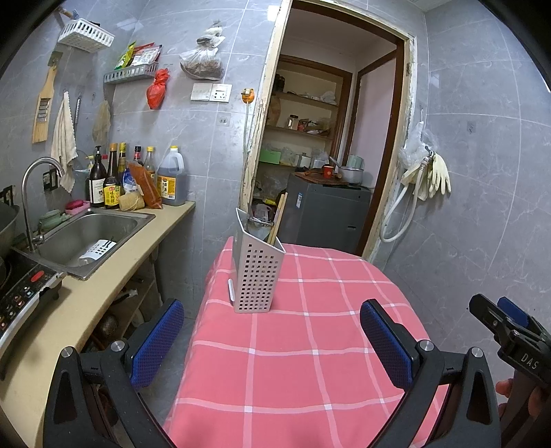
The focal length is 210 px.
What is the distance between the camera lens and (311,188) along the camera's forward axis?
1289mm

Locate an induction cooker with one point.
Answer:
[20, 296]

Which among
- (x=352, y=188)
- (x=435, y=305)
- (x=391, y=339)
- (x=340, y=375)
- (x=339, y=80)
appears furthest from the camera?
(x=339, y=80)

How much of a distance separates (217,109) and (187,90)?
0.177 metres

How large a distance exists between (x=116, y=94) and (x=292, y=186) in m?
1.371

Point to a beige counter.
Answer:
[86,296]

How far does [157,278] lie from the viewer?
1071mm

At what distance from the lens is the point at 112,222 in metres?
0.646

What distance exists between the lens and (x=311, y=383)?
251 millimetres

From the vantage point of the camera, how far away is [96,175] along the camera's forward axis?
617 millimetres

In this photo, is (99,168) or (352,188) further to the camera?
(352,188)

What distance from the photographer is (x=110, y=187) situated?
2.091 ft

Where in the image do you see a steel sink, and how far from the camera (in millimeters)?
(92,234), 626 millimeters

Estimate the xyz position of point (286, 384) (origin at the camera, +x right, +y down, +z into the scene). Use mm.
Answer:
(21, 201, 246)

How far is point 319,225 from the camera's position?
4.608 ft

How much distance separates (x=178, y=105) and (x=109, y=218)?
0.556 metres

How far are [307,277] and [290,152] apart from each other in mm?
1875

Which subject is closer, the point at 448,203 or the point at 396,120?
the point at 448,203

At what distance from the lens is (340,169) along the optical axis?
1.441 m

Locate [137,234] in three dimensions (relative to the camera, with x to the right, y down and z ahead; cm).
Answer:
(-40.6, -1.7, 55.2)
